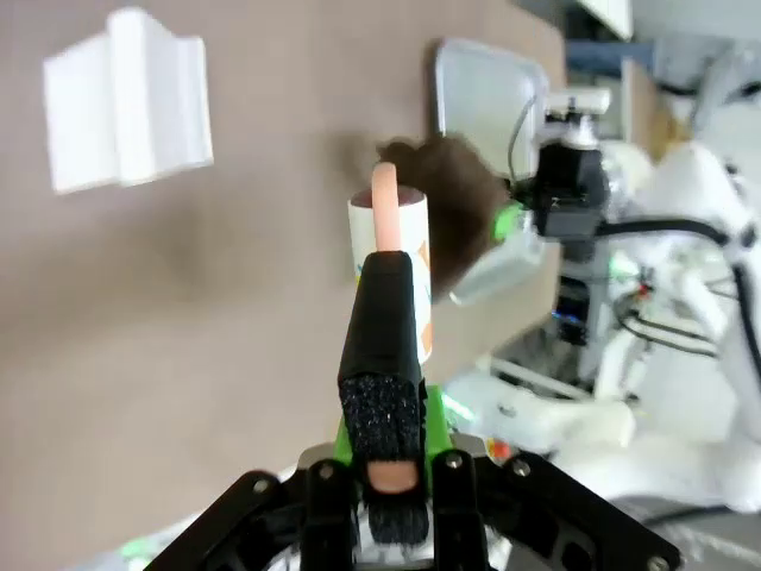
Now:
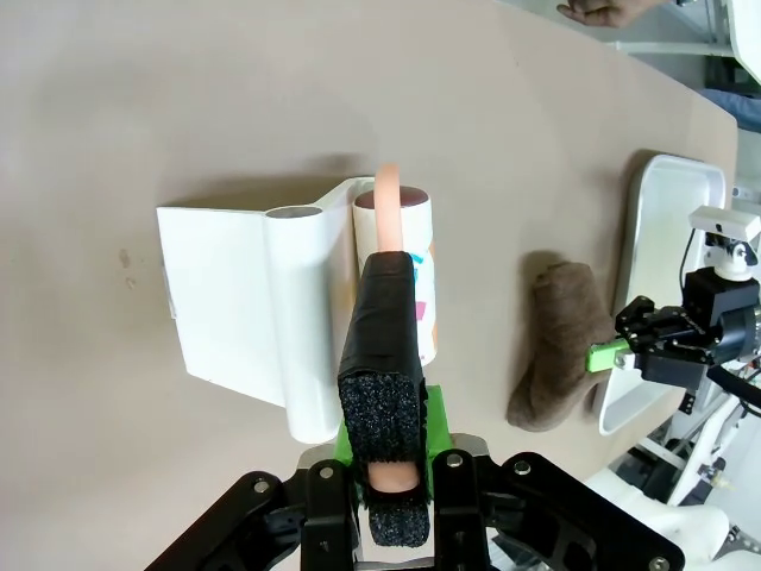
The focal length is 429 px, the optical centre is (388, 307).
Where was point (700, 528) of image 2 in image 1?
[602, 415]
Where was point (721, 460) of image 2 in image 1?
[634, 397]
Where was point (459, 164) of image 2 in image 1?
[264, 39]
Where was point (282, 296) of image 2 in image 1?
[116, 69]
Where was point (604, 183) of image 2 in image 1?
[405, 64]
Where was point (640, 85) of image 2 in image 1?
out of view
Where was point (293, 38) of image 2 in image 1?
out of view
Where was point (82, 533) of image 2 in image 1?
out of view
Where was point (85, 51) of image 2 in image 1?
out of view
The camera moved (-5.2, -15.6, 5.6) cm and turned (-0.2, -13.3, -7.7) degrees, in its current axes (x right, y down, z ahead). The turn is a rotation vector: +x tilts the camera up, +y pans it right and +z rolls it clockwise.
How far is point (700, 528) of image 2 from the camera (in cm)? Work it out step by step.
Same point in image 1: (602, 415)
Lens distortion: too large to triangulate
Estimated depth ≈ 62.3 cm
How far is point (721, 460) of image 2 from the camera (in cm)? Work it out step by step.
Same point in image 1: (634, 397)
Lens distortion: too large to triangulate
Estimated depth ≈ 213.9 cm
